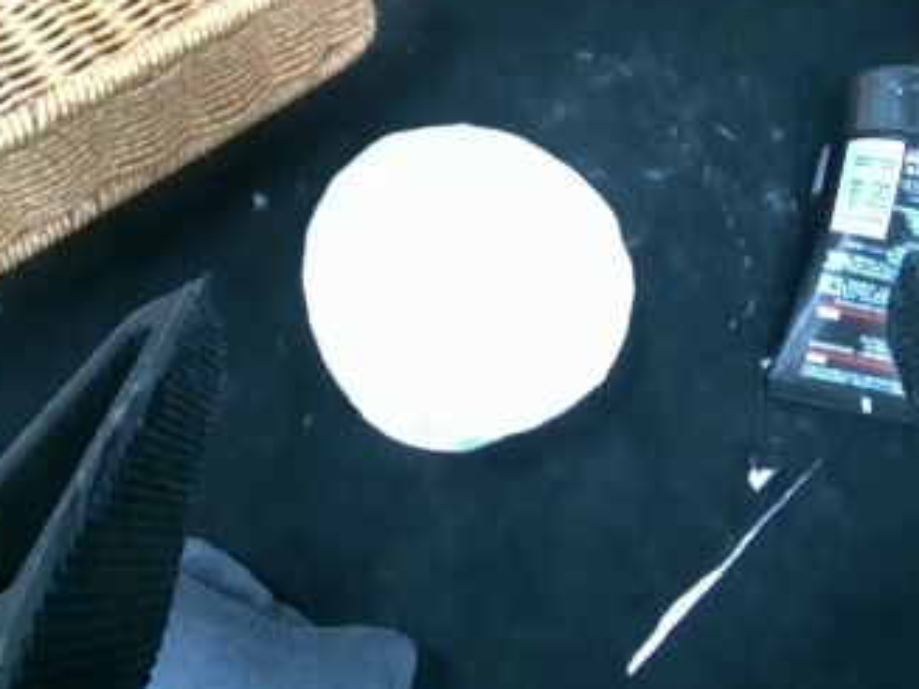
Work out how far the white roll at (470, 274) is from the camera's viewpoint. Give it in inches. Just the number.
11.1
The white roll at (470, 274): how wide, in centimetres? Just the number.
10.4
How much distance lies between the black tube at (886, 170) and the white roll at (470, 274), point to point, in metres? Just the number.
0.163
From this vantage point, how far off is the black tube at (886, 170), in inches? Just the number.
12.9
